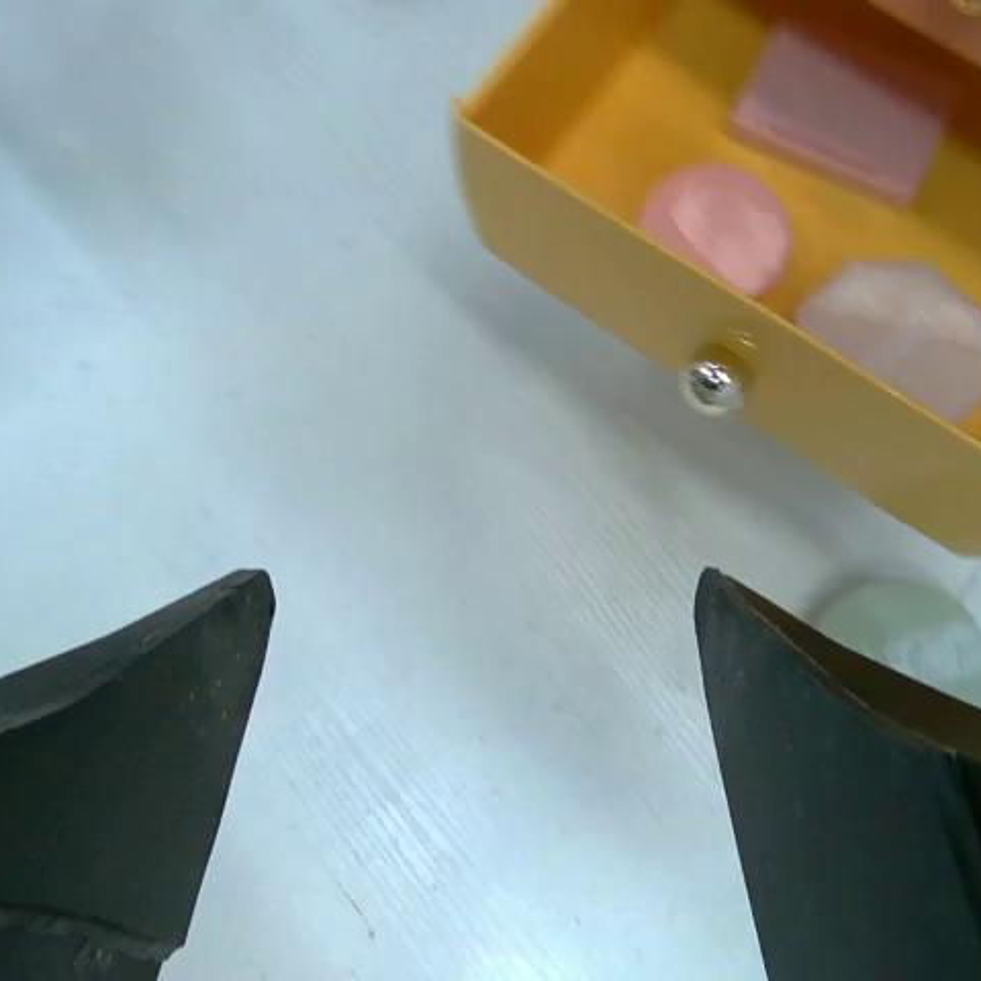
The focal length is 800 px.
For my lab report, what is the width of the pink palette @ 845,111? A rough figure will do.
2in

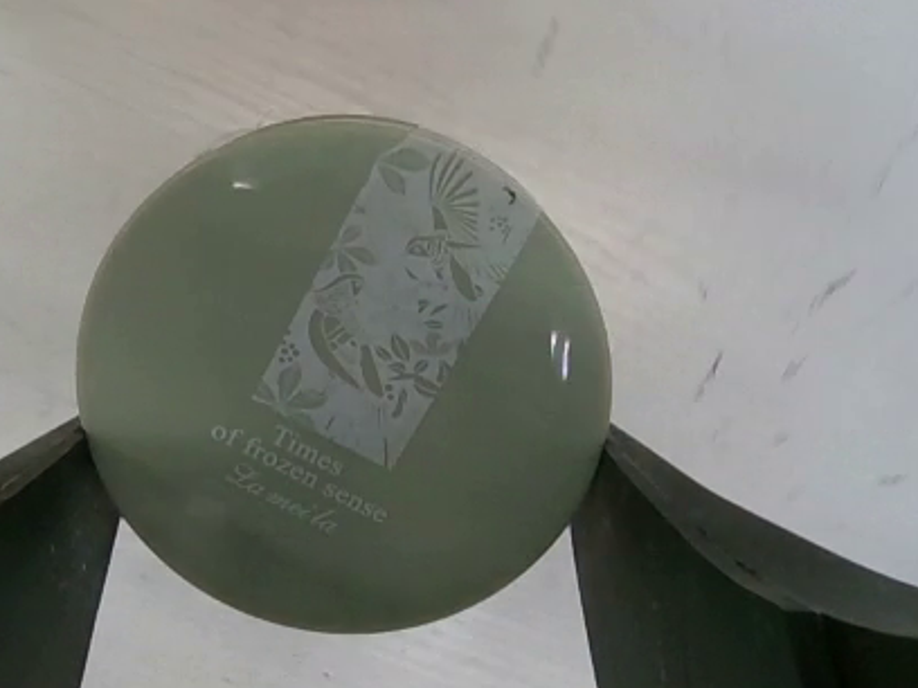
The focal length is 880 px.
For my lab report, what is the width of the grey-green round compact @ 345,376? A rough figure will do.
3in

